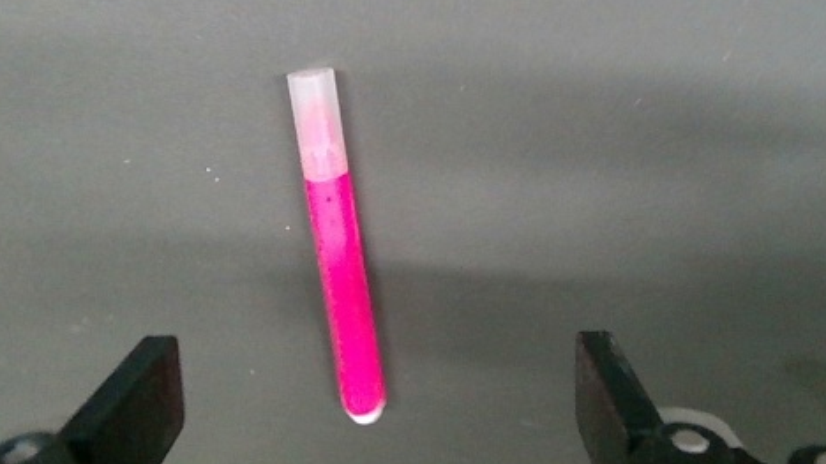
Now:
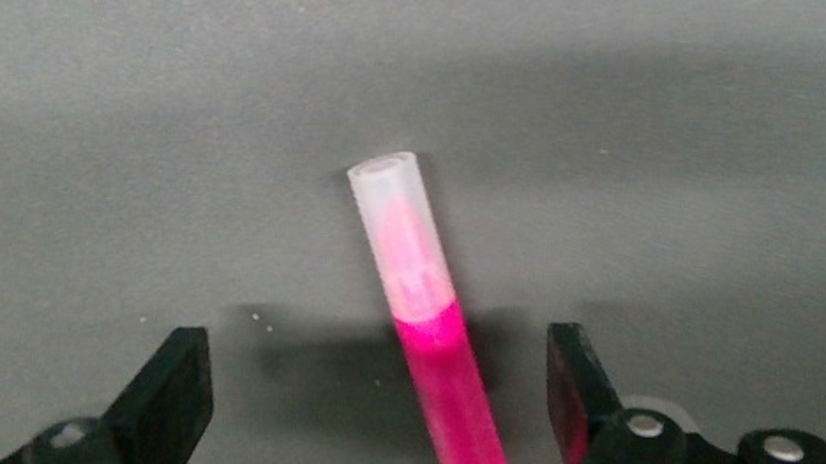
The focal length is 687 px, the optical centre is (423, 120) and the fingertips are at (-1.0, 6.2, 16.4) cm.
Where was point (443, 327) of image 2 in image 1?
[337, 190]
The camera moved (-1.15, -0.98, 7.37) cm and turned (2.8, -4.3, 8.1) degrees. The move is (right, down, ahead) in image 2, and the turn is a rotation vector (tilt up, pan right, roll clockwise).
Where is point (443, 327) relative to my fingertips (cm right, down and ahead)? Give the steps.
Same point in image 1: (337, 190)
Lens distortion: small
Without the rotation = (337, 190) rotated by (-2.8, 4.3, -8.1) degrees = (401, 231)
Parallax in y = 231 - 327 = -96 px
Pixels from centre = 231 - 120 = 111 px
Depth = (focal length × move down - pixels from centre × move ahead) / parallax = (687 × (-0.98) - 111 × 7.37) / (-96) = (-673.26 - 818.07) / (-96) = -1491.33 / (-96) = 15.5 cm
Right of the camera = (x - centre x) × depth / focal length = (443 - 423) × 15.5 / 687 = 0.5 cm
Down from the camera = (y - centre y) × depth / focal length = (327 - 120) × 15.5 / 687 = 4.7 cm
From the fingertips = (right, down, depth) - fingertips = (0.5, 4.7, 15.5) - (-1.0, 6.2, 16.4) = (1.5, -1.5, -0.9) cm
Between the fingers? maybe
